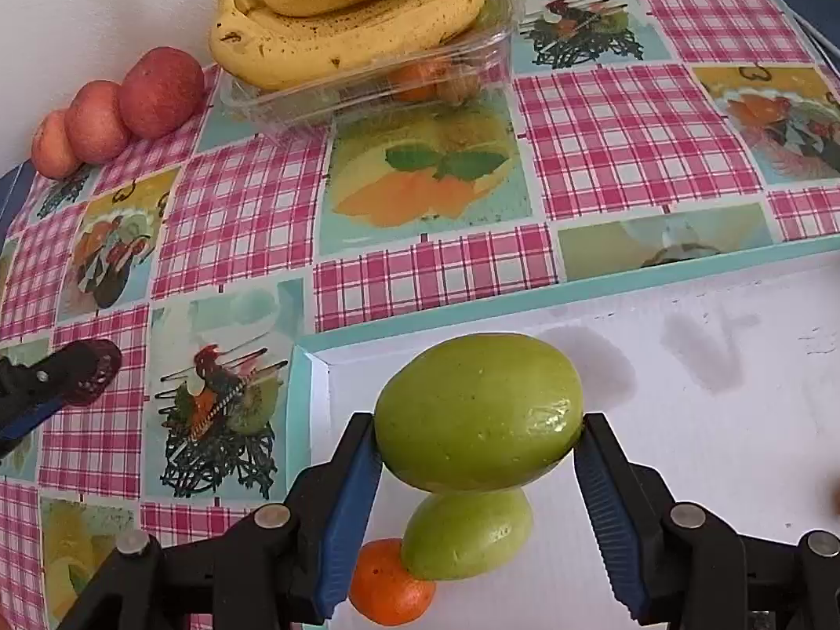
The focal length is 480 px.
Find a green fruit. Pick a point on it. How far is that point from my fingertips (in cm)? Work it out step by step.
Where the fingertips would meet: at (477, 434), depth ≈ 12.9 cm
Green fruit: at (482, 412), depth ≈ 10.2 cm
Forward = object depth - fingertip depth = 10.2 - 12.9 = -2.7 cm
Right of the fingertips ≈ 0.1 cm
Down from the fingertips ≈ -1.3 cm
Straight-line distance = sqrt(forward^2 + right^2 + down^2) = sqrt((-2.7)^2 + 0.1^2 + (-1.3)^2) = 3.0 cm
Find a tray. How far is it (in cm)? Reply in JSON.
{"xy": [761, 373], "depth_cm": 19.3}
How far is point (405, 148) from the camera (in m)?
0.28
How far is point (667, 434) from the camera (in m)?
0.19
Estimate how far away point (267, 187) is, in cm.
28.0
